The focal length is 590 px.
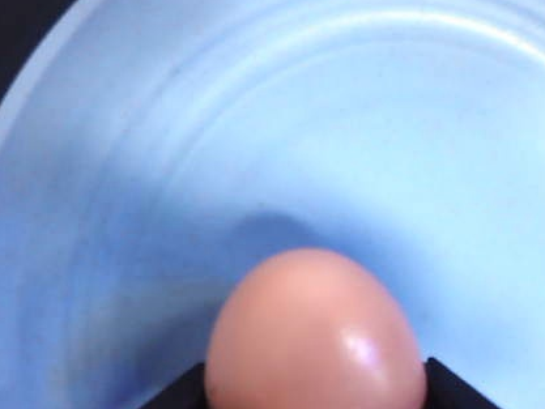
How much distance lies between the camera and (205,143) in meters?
0.16

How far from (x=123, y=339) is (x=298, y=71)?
0.268 feet

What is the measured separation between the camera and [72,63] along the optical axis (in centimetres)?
14.2

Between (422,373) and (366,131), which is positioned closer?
(422,373)

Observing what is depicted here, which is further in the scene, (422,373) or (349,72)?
(349,72)

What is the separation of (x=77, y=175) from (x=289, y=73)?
0.06m

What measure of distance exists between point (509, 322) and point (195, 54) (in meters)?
0.11

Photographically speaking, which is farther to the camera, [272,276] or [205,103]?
[205,103]

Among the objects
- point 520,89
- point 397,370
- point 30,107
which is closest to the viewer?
point 397,370

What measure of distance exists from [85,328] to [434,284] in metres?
0.09

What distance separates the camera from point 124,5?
14.4cm

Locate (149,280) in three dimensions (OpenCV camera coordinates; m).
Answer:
(-0.031, 0.019, 0.153)

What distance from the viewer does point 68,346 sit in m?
0.14

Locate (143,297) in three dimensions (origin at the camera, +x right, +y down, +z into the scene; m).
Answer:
(-0.032, 0.023, 0.152)

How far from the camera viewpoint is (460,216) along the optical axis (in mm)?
154

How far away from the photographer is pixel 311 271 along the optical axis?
4.48 inches

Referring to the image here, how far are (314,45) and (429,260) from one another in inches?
2.55

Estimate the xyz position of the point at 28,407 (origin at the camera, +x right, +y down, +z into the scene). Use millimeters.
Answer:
(-53, 44, 133)

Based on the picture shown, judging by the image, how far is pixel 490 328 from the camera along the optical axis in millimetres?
151

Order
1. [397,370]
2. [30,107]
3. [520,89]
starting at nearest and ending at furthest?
[397,370] → [30,107] → [520,89]

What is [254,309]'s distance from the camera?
11.1cm

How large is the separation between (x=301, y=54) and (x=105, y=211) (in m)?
0.07

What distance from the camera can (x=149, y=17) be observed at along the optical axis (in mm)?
147
